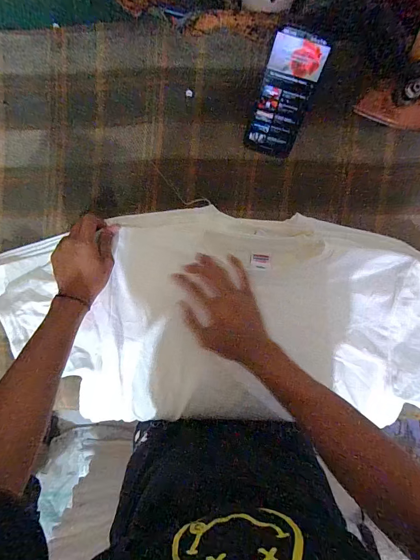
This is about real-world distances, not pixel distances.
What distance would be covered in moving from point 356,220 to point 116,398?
53.0cm

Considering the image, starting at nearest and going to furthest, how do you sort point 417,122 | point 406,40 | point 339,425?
point 339,425
point 406,40
point 417,122

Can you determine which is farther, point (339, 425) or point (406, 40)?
point (406, 40)

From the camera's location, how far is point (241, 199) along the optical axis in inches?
21.15

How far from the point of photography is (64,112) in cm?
51.3

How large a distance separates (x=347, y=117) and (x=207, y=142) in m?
0.232

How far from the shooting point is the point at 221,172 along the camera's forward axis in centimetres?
53.2

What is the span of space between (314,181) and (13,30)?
0.540 m

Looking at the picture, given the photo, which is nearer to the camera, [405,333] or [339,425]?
[339,425]

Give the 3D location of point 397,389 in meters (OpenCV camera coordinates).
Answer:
(0.312, 0.182, 0.516)

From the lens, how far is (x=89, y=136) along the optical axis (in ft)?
1.701

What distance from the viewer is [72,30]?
48.8cm

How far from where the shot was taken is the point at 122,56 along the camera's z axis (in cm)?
49.2

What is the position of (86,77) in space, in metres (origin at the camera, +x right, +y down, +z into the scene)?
(-0.200, -0.329, 0.503)

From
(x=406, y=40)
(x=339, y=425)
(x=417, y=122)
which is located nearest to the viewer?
(x=339, y=425)

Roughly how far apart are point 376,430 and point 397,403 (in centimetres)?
18.8

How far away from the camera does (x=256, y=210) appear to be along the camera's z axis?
0.538 meters

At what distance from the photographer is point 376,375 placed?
524 mm

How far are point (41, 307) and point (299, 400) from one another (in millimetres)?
418

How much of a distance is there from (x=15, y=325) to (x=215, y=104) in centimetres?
47.3

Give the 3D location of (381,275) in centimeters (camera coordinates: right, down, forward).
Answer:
(28.3, -0.7, 51.1)

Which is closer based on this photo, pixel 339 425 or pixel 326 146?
pixel 339 425

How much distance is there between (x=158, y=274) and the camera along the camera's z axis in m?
0.524
